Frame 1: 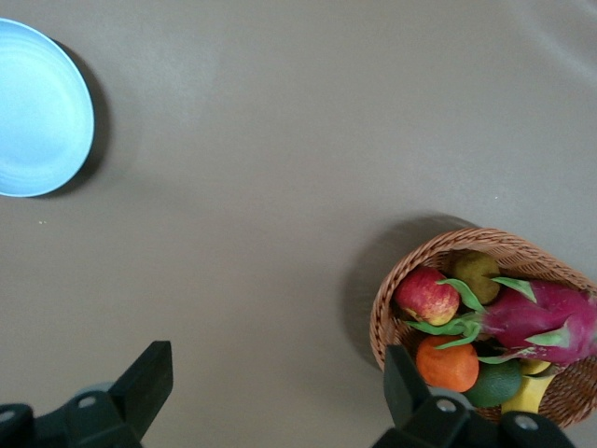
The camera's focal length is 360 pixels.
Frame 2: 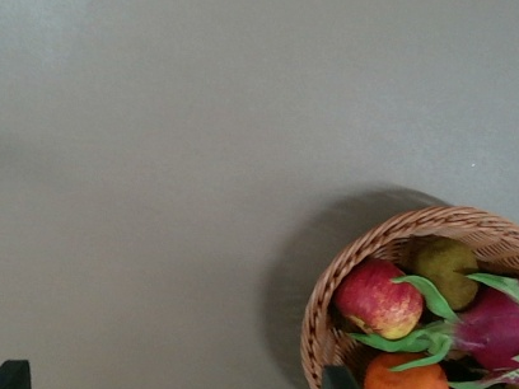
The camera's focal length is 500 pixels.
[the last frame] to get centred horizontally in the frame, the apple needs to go left.
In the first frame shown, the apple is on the right.
